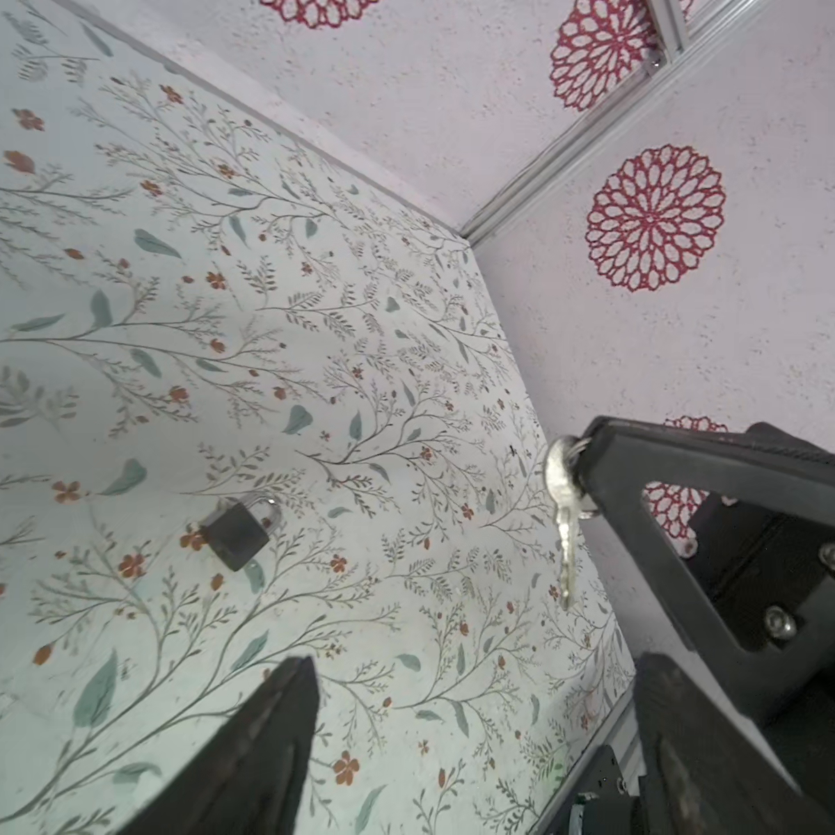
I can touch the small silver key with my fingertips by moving 23 millimeters to the right, 27 millimeters up and 40 millimeters forward.
